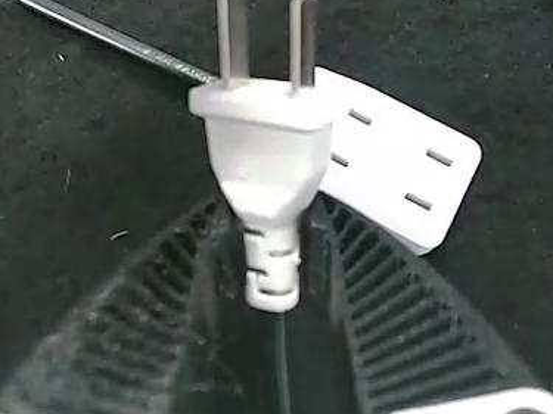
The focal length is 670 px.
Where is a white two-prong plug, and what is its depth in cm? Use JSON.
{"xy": [258, 127], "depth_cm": 11.6}
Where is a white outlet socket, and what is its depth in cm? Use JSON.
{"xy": [404, 171], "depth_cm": 15.2}
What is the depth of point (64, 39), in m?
0.178
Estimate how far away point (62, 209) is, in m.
0.168
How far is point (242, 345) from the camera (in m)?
0.156
